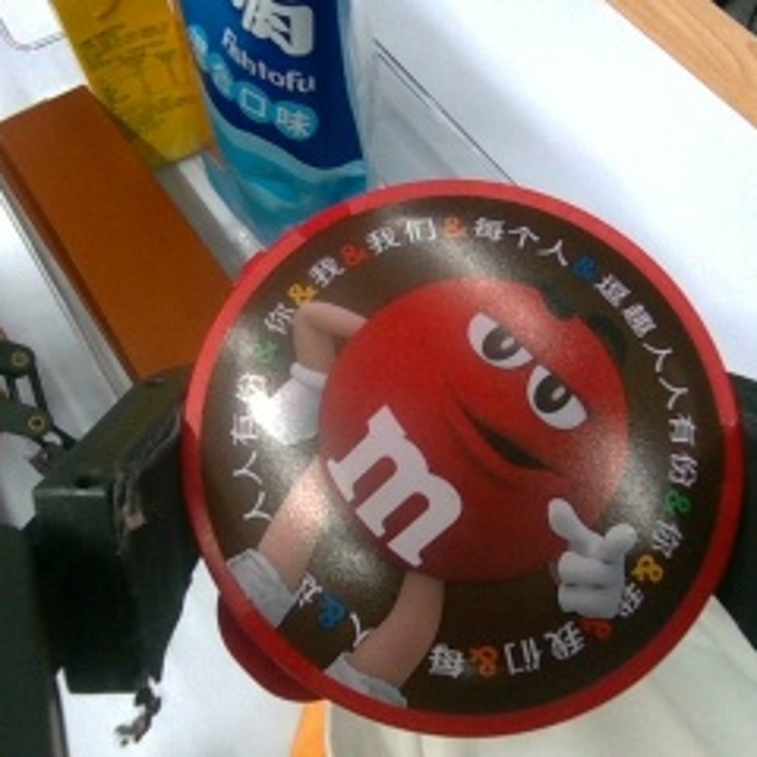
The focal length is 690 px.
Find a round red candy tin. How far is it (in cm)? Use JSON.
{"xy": [465, 446], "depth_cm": 8.0}
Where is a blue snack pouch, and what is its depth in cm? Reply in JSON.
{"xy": [266, 42], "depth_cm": 19.7}
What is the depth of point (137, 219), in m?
0.26
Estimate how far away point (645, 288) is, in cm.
8.2
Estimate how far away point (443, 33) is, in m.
0.39
